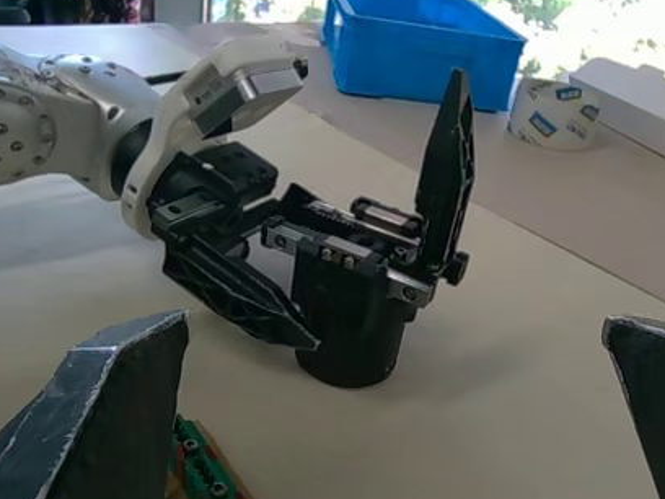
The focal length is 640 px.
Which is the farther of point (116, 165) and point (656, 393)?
point (116, 165)

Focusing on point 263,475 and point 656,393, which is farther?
point 263,475

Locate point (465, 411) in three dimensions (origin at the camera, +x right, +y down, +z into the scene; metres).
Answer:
(0.055, 0.067, 0.260)

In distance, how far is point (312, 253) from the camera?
25.7cm

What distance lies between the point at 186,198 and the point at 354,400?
11.4 cm

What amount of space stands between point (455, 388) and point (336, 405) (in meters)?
0.05

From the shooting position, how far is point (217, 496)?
0.21 meters

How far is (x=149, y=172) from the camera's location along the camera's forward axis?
28.5 centimetres

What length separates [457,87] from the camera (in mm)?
237

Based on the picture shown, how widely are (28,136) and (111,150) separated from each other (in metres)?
0.04

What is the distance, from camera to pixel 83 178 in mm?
324

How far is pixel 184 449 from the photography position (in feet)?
0.72

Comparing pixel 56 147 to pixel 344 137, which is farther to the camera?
pixel 344 137

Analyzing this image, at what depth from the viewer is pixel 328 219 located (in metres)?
0.28

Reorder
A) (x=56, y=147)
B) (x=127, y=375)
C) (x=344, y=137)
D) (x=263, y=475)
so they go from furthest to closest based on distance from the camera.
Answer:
(x=344, y=137), (x=56, y=147), (x=263, y=475), (x=127, y=375)

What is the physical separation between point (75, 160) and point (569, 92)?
1.502ft

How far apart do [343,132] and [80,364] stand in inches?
19.30

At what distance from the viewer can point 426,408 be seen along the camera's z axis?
0.852ft

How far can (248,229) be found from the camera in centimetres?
28.3

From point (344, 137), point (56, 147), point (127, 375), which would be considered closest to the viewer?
point (127, 375)

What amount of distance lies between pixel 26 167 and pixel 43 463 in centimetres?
27.9

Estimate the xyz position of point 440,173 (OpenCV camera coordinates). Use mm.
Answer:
(42, -29, 247)

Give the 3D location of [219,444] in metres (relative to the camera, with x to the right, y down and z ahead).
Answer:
(-0.042, 0.072, 0.234)
